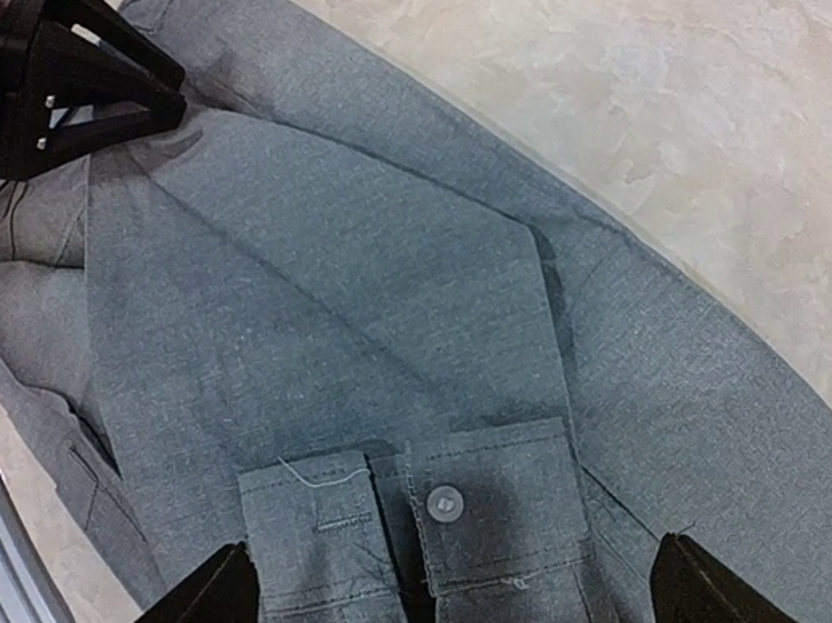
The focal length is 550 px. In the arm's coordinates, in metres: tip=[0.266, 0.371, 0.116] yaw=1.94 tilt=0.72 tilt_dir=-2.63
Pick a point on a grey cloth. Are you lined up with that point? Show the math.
Grey cloth: pixel (338, 285)
Spot straight below the gripper: (483, 526)
Offset right in the picture ≈ -0.052 m
Offset up in the picture ≈ 0.084 m
Picture right, in the arm's axes = (cos(yaw), sin(yaw)) = (cos(1.94), sin(1.94)) = (-0.361, 0.933)
Picture up, in the arm's axes = (-sin(yaw), cos(yaw)) = (-0.933, -0.361)
Move = offset right × picture right + offset up × picture up = -0.052 × (-0.361, 0.933) + 0.084 × (-0.933, -0.361) = (-0.060, -0.079) m
New position = tip + move = (0.266, 0.371) + (-0.060, -0.079) = (0.206, 0.292) m
Distance to move = √((-0.060)² + (-0.079)²) = 0.099 m
Lined up (within 0.02 m)? 0.099 ≥ 0.02, so no
